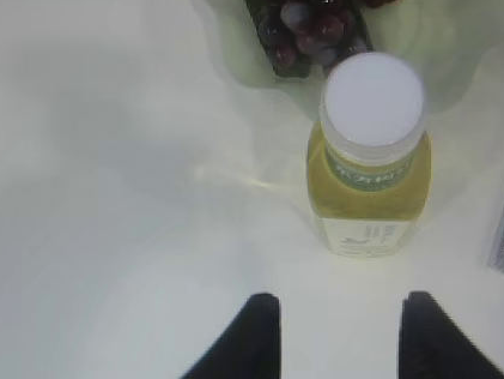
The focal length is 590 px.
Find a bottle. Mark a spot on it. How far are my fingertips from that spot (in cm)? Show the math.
Where the fingertips would meet: pixel (338, 333), depth ≈ 12.0 cm
Bottle: pixel (369, 152), depth ≈ 21.9 cm
Ahead = object depth - fingertip depth = 21.9 - 12.0 = 9.9 cm
Right of the fingertips ≈ 1.3 cm
Down from the fingertips ≈ -4.1 cm
Straight-line distance = √(ahead² + right² + down²) = √(9.9² + 1.3² + (-4.1)²) = 10.8 cm
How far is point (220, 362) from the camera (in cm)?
9.0
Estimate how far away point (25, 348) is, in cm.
39.5
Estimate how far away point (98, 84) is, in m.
0.446
